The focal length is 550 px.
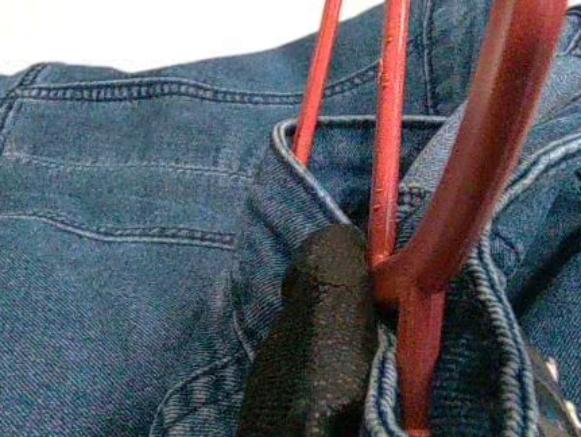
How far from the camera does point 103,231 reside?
7.85 inches

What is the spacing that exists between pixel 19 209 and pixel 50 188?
1.4 centimetres

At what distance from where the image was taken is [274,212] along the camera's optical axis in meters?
0.11

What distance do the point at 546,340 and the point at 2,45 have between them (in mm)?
328

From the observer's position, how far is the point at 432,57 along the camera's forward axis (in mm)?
220

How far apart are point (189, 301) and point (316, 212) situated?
85 mm

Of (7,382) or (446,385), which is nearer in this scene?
(446,385)

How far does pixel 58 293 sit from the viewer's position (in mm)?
174

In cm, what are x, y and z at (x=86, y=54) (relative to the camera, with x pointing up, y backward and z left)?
(9.1, -31.1, 11.3)

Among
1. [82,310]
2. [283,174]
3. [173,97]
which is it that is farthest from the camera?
[173,97]

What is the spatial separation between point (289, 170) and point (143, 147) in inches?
5.40

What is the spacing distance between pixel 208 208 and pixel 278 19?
0.529 ft

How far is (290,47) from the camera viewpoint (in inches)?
10.30

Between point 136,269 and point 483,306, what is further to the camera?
point 136,269

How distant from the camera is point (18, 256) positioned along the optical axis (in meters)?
0.19

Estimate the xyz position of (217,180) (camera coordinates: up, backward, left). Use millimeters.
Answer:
(15, -216, 28)

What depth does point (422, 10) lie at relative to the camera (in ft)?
0.75

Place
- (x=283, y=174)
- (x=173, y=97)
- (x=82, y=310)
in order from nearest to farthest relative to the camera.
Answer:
(x=283, y=174), (x=82, y=310), (x=173, y=97)

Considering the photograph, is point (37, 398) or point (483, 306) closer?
point (483, 306)

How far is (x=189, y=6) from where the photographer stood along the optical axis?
33.9cm

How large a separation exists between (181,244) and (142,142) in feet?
0.20

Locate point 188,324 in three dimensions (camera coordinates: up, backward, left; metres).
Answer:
(-0.032, -0.167, 0.030)

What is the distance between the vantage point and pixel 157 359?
0.16 m
